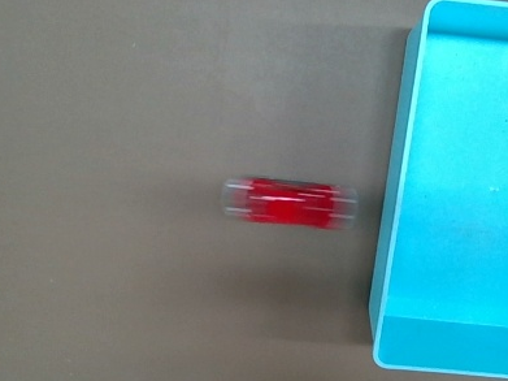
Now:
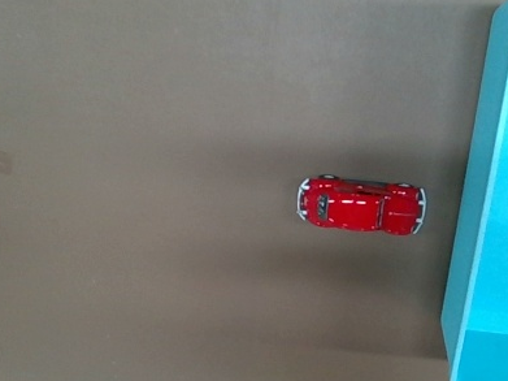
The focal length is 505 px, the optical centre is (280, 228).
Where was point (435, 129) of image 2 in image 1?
[362, 136]
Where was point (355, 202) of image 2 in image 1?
[292, 197]
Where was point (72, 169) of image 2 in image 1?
[30, 169]
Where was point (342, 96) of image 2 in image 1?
[281, 106]
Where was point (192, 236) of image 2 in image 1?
[144, 231]
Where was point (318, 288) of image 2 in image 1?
[261, 279]
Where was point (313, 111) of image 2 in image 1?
[255, 118]
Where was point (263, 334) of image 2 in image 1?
[209, 324]
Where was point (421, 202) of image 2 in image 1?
[350, 198]
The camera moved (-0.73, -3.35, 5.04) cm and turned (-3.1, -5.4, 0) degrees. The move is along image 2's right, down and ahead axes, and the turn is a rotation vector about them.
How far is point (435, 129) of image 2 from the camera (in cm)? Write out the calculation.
In image 1: (362, 136)
Lens distortion: small
Without the rotation = (362, 136) rotated by (3.1, 5.4, 0) degrees = (413, 105)
Shift in y = 105 - 129 = -24 px
Pixels from centre = 105 - 228 = -123 px
Depth = (focal length × move down - pixels from centre × move ahead) / shift = (505 × (-3.35) - (-123) × 5.04) / (-24) = (-1691.75 - (-619.92)) / (-24) = -1071.83 / (-24) = 44.7 cm
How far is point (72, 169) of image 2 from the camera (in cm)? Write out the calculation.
In image 1: (30, 169)
Lens distortion: small
Without the rotation = (30, 169) rotated by (3.1, 5.4, 0) degrees = (85, 144)
Shift in y = 144 - 169 = -25 px
Pixels from centre = 144 - 228 = -84 px
Depth = (focal length × move down - pixels from centre × move ahead) / shift = (505 × (-3.35) - (-84) × 5.04) / (-25) = (-1691.75 - (-423.36)) / (-25) = -1268.39 / (-25) = 50.7 cm
